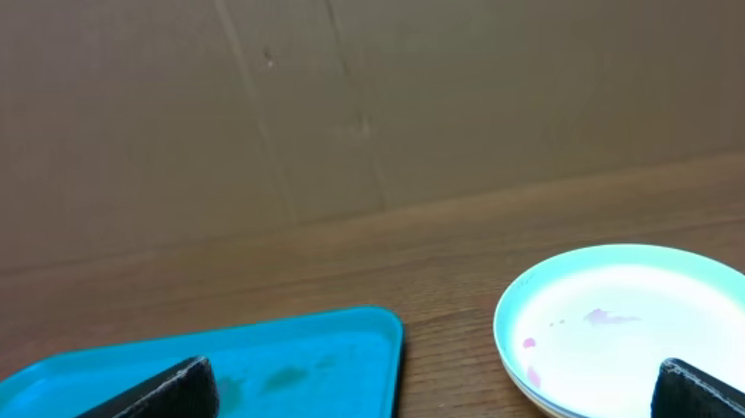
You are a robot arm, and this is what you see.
The turquoise tray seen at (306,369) on the left side of the tool?
Yep
In the direction the gripper is pointing, how far off is the turquoise tray?
Around 8.6 inches
